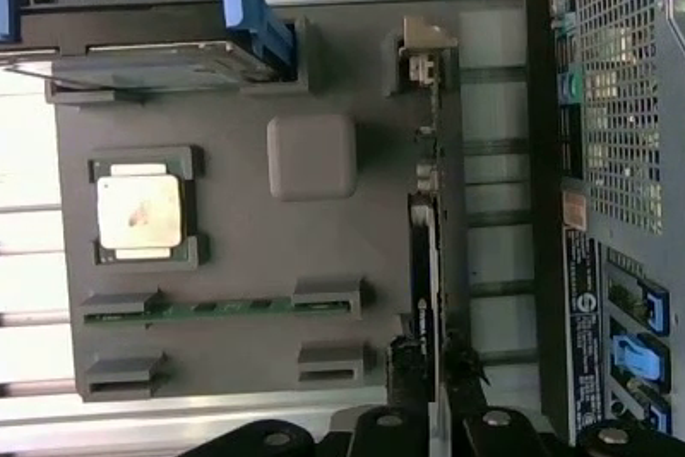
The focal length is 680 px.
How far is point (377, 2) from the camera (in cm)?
36.7
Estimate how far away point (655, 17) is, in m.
0.230
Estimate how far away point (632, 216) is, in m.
0.262
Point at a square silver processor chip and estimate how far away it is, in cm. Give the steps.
Pixel: (139, 211)
Opposite edges: (98, 217), (182, 214)
Apparent size = √((182 − 98)² + (217 − 214)²) = 84 px
Physical size ≈ 4.3 cm
Depth = focal length × physical size ÷ apparent size = 680 × 4.3 ÷ 84 = 34.8 cm
